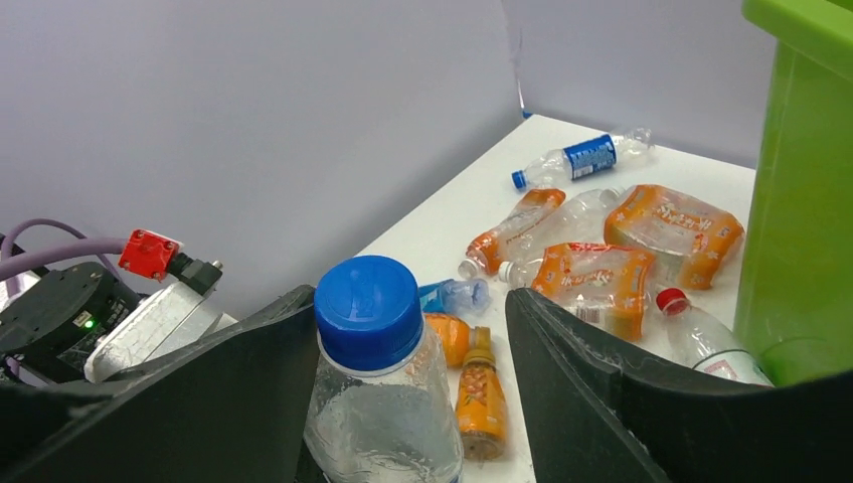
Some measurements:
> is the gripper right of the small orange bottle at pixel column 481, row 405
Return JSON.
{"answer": false}
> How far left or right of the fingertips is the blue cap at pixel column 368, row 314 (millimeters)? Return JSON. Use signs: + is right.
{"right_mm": -11}
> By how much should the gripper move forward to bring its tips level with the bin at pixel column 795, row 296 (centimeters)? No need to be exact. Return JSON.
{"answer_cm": 10}
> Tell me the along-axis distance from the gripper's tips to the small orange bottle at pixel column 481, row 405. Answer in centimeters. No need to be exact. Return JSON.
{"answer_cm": 8}
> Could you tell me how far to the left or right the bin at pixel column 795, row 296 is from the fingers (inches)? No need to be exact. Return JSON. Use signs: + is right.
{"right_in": 12}
